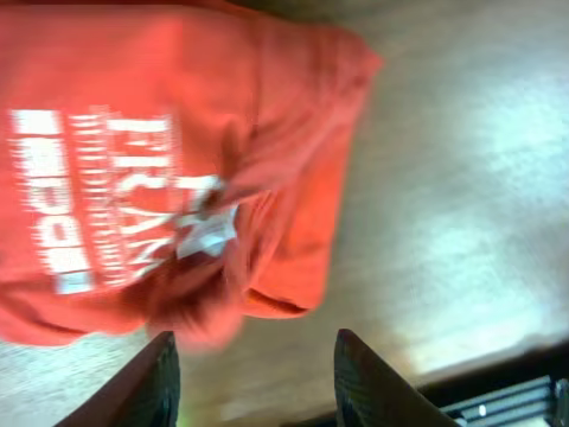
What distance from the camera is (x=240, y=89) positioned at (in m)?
0.18

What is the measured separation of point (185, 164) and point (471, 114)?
17.8 cm

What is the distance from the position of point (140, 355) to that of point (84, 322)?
0.16 meters

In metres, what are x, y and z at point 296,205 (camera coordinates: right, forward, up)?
(0.007, 0.219, 0.004)

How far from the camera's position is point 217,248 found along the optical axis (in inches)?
8.40

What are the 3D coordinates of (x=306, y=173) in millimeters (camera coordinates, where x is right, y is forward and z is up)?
(12, 213, 22)

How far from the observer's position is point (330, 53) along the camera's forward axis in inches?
7.48

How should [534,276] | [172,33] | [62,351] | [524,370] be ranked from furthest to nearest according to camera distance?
[524,370] → [534,276] → [62,351] → [172,33]

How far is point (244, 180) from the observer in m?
0.20

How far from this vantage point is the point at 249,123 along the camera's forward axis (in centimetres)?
18.6

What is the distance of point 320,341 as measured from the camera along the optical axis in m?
0.31

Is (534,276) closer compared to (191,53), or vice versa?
(191,53)

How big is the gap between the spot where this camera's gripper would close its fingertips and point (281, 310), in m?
0.17

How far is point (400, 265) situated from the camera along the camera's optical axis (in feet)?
0.95

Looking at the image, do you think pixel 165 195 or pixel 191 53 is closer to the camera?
pixel 191 53

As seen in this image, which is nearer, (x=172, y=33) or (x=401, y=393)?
(x=401, y=393)

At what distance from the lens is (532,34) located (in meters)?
0.23

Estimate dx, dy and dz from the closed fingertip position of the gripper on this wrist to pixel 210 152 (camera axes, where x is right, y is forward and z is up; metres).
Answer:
(-0.029, 0.092, 0.064)

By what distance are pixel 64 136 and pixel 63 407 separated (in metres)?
0.25

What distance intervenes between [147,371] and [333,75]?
16.4 cm

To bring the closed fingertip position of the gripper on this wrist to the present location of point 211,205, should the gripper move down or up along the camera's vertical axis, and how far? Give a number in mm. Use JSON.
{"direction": "up", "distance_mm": 38}

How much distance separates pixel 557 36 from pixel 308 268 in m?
0.20

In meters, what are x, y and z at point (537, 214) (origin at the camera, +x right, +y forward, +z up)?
(0.182, 0.287, 0.000)

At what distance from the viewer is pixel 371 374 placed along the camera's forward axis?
2.80 inches

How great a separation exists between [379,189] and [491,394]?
23.0 centimetres

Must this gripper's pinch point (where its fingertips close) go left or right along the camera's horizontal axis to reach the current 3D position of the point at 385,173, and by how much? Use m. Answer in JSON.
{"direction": "right", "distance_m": 0.072}

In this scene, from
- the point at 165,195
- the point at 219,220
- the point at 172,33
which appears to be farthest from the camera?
the point at 219,220
